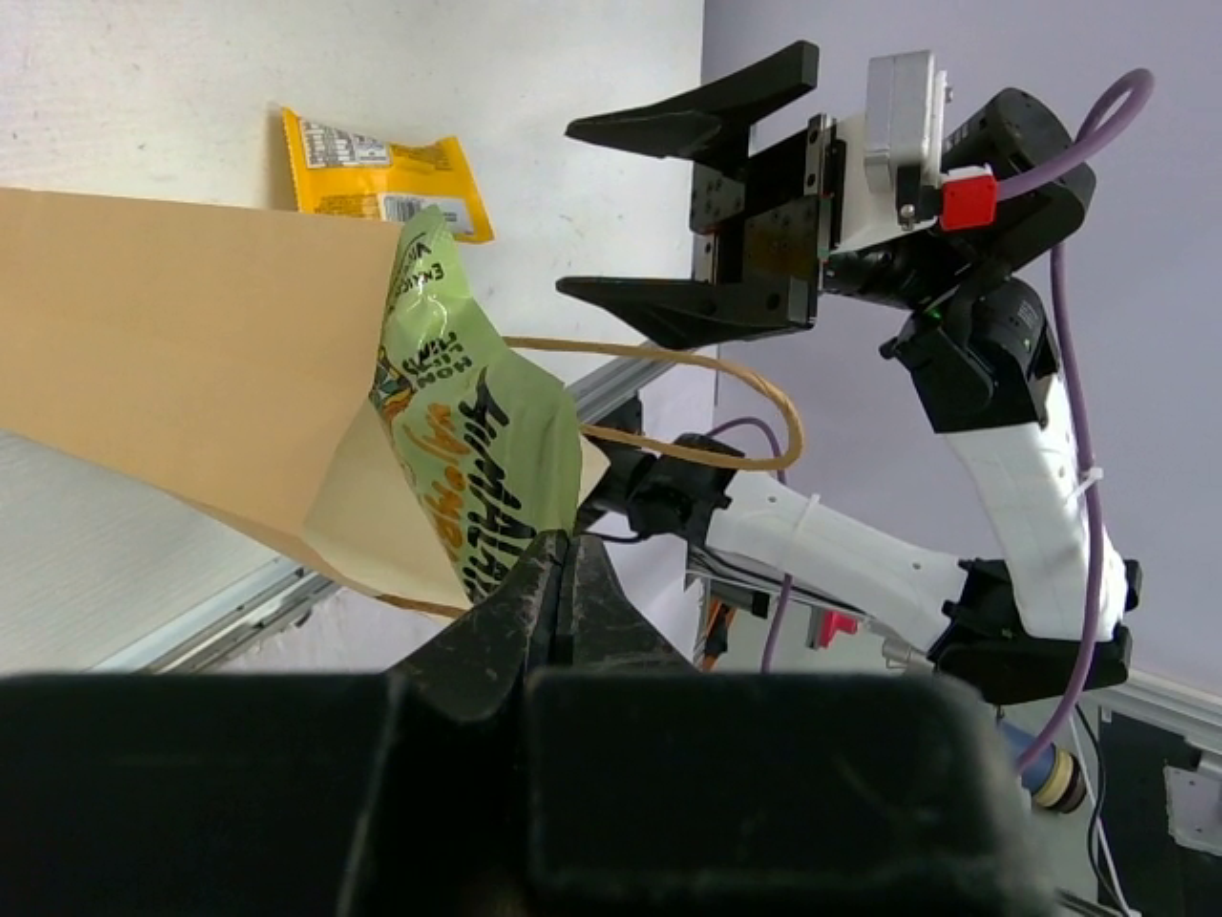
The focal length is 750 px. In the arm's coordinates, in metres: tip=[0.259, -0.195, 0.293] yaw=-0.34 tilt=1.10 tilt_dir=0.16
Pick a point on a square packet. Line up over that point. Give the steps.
Square packet: pixel (468, 449)
Going straight down, the gripper lands at: (166, 421)
Gap right in the image: about 0.013 m
Gap up in the image: about 0.009 m, ignoring height (the point only appears below the landing spot because of the viewpoint)
Image right, in the arm's axes = (cos(yaw), sin(yaw)) = (cos(-0.34), sin(-0.34)) = (0.943, -0.333)
Image up, in the arm's axes = (-sin(yaw), cos(yaw)) = (0.333, 0.943)
Move = gap right * image right + gap up * image up = 0.013 * (0.943, -0.333) + 0.009 * (0.333, 0.943) = (0.015, 0.004) m
Goal = tip + move = (0.259, -0.195) + (0.015, 0.004) = (0.274, -0.191) m
Distance to move = sqrt(0.015^2 + 0.004^2) = 0.016 m
Lined up before the move (within 0.02 m)? 0.016 < 0.02, so yes
